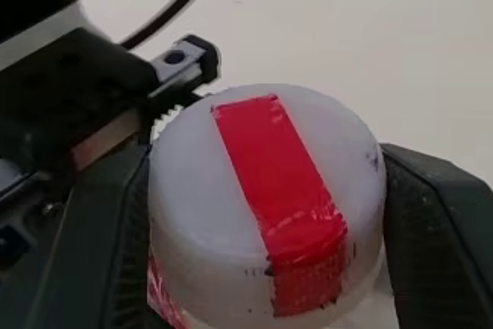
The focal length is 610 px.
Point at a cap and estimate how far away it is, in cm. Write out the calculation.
Location: (263, 194)
Endpoints: (150, 213), (381, 213)
Size in the image = 381 - 150 = 231 px
Real size ~ 3.4 cm
Distance from the camera = focal length * real size / size in the image = 610 * 3.4 / 231 = 9.0 cm
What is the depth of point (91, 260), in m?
0.067
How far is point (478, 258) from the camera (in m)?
0.066
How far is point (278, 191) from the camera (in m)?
0.087
